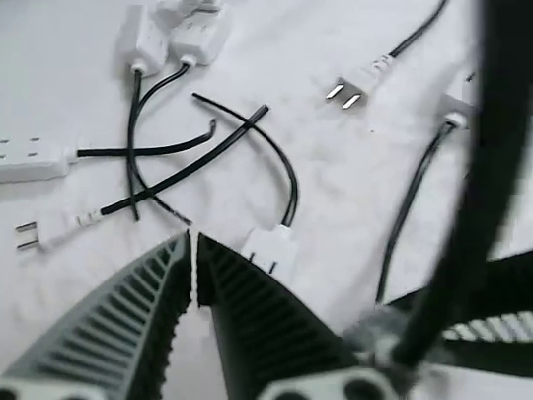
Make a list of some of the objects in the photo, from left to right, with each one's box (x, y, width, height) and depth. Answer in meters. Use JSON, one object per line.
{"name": "white electrical plug", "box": [16, 210, 88, 41], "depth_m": 0.271}
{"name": "black cable", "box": [76, 120, 140, 38], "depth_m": 0.269}
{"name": "black cable", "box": [100, 105, 169, 111], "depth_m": 0.290}
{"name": "white electrical plug", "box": [118, 5, 51, 71], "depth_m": 0.308}
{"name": "black cable", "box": [126, 70, 16, 151], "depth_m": 0.308}
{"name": "black cable", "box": [128, 63, 64, 163], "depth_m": 0.287}
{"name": "white electrical plug", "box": [171, 7, 61, 59], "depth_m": 0.313}
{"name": "black cable", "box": [192, 93, 107, 134], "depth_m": 0.253}
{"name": "white electrical plug", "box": [241, 225, 57, 61], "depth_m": 0.242}
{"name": "white electrical plug", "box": [327, 55, 68, 55], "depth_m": 0.283}

